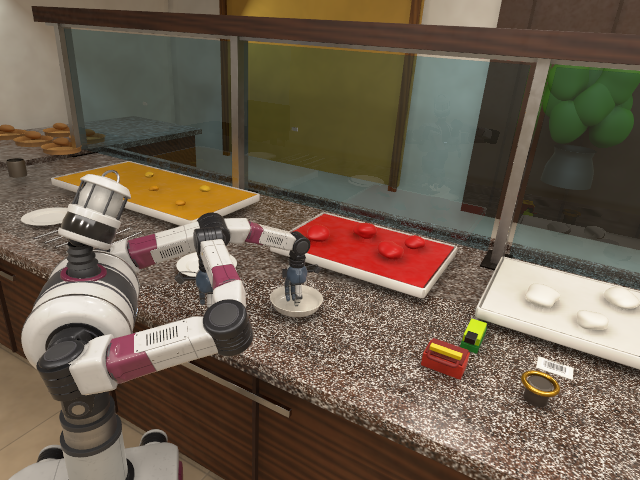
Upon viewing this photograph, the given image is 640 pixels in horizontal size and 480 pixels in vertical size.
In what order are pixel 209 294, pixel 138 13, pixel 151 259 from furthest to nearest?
1. pixel 138 13
2. pixel 151 259
3. pixel 209 294

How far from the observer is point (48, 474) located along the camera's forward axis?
144.6cm

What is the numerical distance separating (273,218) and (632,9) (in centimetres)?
300.3

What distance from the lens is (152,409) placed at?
86.99 inches

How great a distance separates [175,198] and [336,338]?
144.4 centimetres

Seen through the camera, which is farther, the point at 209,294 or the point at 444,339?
the point at 444,339

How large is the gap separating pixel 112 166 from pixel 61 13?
1.079 metres

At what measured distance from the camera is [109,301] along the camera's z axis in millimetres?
1086

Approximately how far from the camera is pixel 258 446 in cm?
182.9

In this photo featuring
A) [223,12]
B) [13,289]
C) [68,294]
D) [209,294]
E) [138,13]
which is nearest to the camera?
[68,294]

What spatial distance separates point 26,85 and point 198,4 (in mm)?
2039

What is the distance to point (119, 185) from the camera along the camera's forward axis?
3.676 feet

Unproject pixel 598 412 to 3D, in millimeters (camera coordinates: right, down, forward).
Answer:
(821, 508, 1353)

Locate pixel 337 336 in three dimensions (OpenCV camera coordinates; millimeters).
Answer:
(62, 340, 1619)

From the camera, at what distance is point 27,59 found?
4.204m

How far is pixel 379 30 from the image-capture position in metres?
2.088

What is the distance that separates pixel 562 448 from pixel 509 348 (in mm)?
433

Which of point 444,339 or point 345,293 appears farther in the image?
point 345,293

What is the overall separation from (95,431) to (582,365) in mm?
1541

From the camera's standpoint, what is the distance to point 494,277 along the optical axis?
199.5cm

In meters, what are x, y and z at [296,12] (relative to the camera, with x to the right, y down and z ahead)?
(-0.233, -2.254, 4.550)

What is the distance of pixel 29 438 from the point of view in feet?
7.328

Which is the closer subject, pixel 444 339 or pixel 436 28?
pixel 444 339
